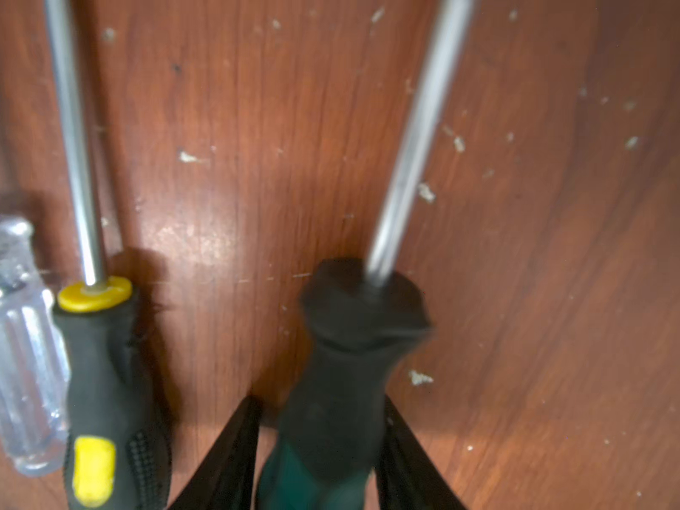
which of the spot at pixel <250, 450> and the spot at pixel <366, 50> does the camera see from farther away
the spot at pixel <250, 450>
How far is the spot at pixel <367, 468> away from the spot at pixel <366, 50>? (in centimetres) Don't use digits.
nine centimetres
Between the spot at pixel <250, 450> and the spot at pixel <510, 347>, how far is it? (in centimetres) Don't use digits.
eight centimetres
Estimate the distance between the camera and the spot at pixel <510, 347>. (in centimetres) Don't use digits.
nine centimetres
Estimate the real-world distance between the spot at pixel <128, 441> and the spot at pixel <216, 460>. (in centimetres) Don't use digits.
three centimetres
